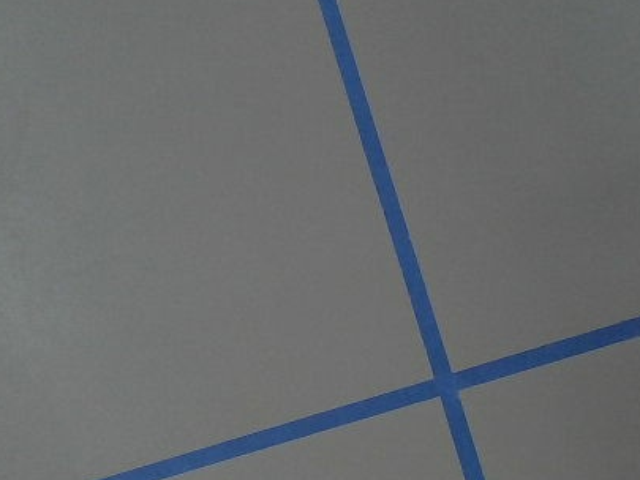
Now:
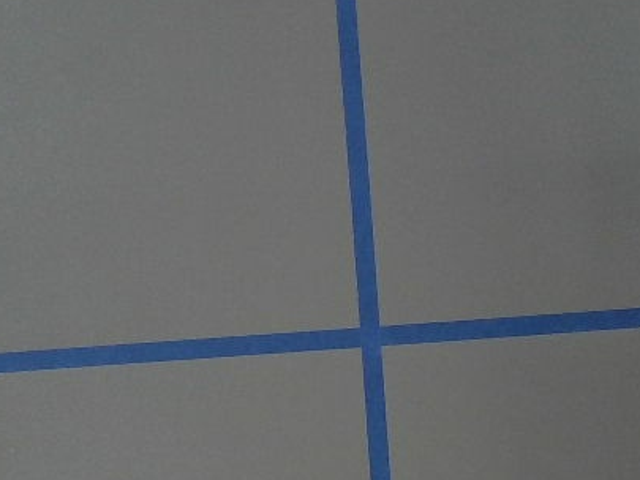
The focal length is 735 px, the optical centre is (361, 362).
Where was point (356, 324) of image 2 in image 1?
[430, 376]
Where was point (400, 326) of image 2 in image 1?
[471, 368]
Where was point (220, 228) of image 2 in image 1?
[290, 318]
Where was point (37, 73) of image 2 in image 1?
[108, 224]
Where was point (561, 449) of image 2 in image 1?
out of view
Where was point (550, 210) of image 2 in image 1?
[583, 233]
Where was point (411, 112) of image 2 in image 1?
[436, 178]
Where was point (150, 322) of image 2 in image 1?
[247, 416]
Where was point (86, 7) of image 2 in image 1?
[138, 159]
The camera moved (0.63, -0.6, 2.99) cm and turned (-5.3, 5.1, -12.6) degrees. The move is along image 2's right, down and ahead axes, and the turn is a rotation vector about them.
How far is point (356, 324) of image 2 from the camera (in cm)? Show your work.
In image 1: (430, 376)
Lens distortion: small
Without the rotation = (430, 376) rotated by (5.3, -5.1, 12.6) degrees = (368, 316)
Parallax in x = 368 − 356 = 12 px
Pixels from centre = 368 − 361 = 7 px
Depth = (focal length × move right − pixels from centre × move ahead) ÷ parallax = (735 × 0.63 − 7 × 2.99) ÷ 12 = (463.05 − 20.93) ÷ 12 = 442.12 ÷ 12 = 36.8 cm
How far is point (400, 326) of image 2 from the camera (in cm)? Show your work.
In image 1: (471, 368)
Lens distortion: small
Without the rotation = (471, 368) rotated by (5.3, -5.1, 12.6) degrees = (409, 317)
Parallax in x = 409 − 400 = 9 px, too small to triangulate
Depth by eye ≈ 36.5 cm
